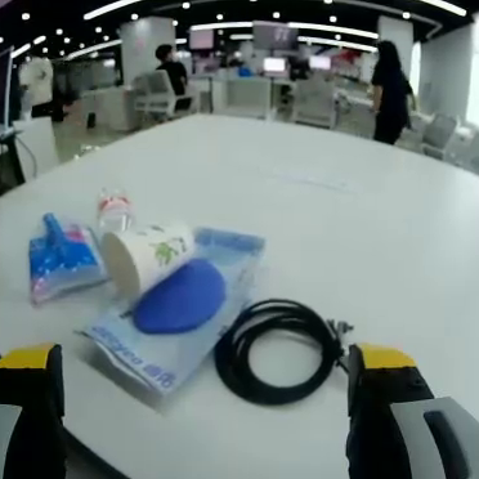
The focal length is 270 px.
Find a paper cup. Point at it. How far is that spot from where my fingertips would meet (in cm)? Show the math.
Where the fingertips would meet: pixel (225, 340), depth ≈ 12.8 cm
Paper cup: pixel (140, 256), depth ≈ 23.6 cm
Forward = object depth - fingertip depth = 23.6 - 12.8 = 10.8 cm
Right of the fingertips ≈ -6.6 cm
Down from the fingertips ≈ -3.1 cm
Total distance = sqrt(forward^2 + right^2 + down^2) = sqrt(10.8^2 + (-6.6)^2 + (-3.1)^2) = 13.0 cm
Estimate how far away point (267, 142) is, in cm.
81.0
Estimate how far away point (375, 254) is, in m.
0.33
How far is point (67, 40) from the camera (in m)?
4.16
